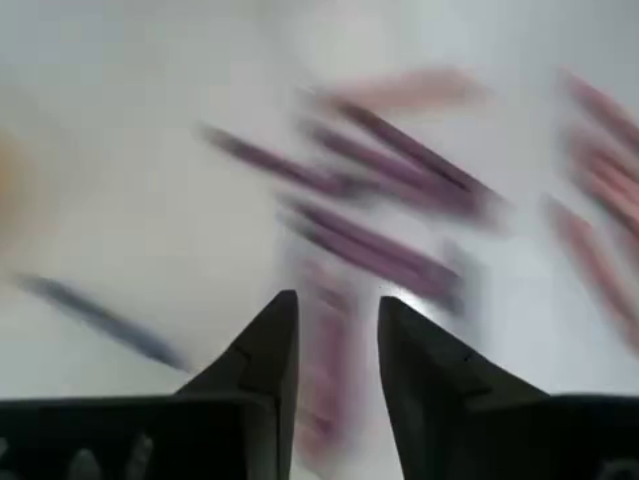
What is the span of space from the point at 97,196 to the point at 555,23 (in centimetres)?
29.3

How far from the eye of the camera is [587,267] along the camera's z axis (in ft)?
0.777

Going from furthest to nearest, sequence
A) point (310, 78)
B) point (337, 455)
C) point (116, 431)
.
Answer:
1. point (310, 78)
2. point (337, 455)
3. point (116, 431)

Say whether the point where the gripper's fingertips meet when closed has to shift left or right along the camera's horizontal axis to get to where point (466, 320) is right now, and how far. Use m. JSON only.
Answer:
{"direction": "right", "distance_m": 0.072}

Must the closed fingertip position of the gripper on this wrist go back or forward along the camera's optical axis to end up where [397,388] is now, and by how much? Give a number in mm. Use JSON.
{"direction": "back", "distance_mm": 22}

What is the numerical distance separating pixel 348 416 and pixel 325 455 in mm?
21

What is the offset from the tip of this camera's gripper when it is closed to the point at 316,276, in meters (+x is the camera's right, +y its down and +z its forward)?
(-0.007, 0.001, 0.123)

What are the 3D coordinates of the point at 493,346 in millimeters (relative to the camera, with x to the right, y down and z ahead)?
(90, 55, 227)

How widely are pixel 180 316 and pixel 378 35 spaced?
203 millimetres

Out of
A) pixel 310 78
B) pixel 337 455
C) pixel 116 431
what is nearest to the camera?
pixel 116 431

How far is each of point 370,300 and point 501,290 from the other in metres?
0.070

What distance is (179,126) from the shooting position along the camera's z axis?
25.0 cm

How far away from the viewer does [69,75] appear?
10.07 inches

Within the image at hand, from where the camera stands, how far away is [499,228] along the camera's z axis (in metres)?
0.242

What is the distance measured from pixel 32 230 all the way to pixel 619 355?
1.056ft

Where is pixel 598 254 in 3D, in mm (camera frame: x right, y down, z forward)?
(150, 8, 238)

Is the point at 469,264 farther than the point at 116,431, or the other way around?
the point at 469,264

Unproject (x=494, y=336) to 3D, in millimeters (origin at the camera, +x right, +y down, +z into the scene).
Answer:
(91, 50, 228)

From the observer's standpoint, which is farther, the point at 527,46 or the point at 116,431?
the point at 527,46

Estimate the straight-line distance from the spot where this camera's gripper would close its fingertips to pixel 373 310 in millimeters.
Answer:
123

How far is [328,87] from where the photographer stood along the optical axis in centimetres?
25.7

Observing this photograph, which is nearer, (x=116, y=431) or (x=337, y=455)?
(x=116, y=431)

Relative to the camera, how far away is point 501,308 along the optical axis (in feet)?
0.761

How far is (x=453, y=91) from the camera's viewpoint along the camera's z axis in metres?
0.258

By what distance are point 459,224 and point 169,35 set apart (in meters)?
0.209

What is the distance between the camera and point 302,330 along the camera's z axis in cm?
22.6

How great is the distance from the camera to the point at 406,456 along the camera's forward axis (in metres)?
0.084
